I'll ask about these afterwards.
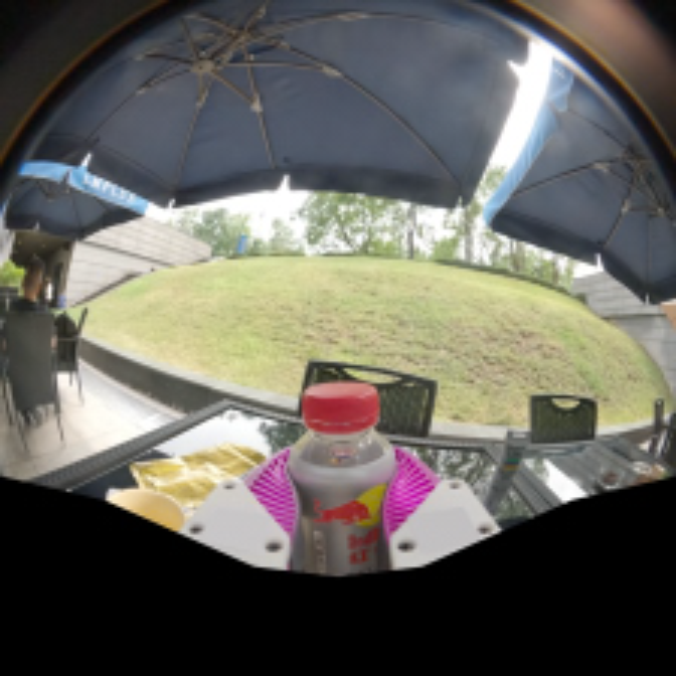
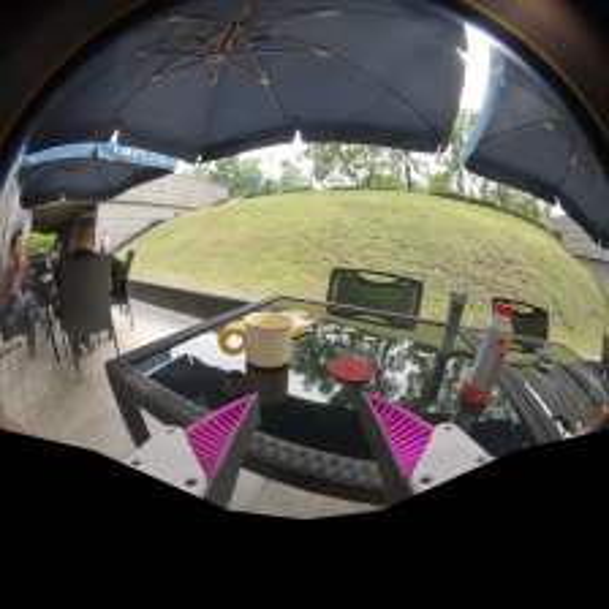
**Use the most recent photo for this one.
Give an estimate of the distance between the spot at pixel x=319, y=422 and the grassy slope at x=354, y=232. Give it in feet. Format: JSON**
{"estimate_ft": 13.6}

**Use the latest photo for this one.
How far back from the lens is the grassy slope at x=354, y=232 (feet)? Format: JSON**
{"estimate_ft": 13.3}

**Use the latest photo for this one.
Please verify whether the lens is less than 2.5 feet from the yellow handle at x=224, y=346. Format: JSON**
{"estimate": true}

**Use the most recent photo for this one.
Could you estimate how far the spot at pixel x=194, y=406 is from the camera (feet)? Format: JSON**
{"estimate_ft": 0.9}

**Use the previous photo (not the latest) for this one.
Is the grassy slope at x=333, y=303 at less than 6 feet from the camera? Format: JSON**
{"estimate": false}

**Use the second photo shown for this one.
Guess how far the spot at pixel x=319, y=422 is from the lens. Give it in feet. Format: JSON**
{"estimate_ft": 0.9}

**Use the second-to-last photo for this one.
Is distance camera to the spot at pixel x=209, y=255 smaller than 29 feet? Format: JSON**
{"estimate": true}

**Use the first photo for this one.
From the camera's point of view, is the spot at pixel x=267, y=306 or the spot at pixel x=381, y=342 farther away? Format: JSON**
{"estimate": "spot at pixel x=267, y=306"}

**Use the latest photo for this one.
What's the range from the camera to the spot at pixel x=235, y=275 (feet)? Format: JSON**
{"estimate_ft": 12.4}

